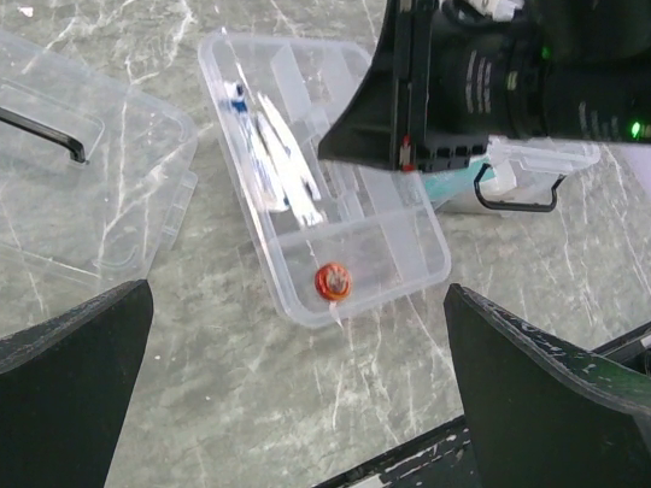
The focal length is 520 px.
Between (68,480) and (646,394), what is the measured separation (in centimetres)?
10.3

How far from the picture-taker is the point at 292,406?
1.265ft

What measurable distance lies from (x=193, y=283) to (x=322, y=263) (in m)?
0.098

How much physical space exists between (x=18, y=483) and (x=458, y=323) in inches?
4.00

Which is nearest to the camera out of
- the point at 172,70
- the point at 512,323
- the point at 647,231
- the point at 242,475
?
the point at 512,323

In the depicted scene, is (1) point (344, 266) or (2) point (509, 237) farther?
(2) point (509, 237)

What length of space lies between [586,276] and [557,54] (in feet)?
1.569

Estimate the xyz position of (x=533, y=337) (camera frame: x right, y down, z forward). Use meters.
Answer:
(0.041, 0.018, 0.103)

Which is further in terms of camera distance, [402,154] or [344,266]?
[344,266]

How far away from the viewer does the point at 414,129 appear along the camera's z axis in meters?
0.279

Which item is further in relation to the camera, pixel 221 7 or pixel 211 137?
pixel 221 7

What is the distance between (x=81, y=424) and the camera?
0.351 feet

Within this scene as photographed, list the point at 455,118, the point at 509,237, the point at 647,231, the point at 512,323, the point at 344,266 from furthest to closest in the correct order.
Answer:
the point at 647,231, the point at 509,237, the point at 344,266, the point at 455,118, the point at 512,323

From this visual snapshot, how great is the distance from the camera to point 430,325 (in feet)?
1.572

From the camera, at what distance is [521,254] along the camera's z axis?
1.910 feet

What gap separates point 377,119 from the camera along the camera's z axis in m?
0.315

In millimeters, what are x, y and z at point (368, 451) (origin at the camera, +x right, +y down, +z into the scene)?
(32, 157, 397)

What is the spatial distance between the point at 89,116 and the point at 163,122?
0.193ft

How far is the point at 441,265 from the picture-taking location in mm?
430

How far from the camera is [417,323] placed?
47.2 cm

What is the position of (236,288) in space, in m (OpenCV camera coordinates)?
(-0.069, 0.035, 0.407)

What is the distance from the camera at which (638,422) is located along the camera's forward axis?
2.44 inches

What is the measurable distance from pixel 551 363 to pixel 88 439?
94 mm
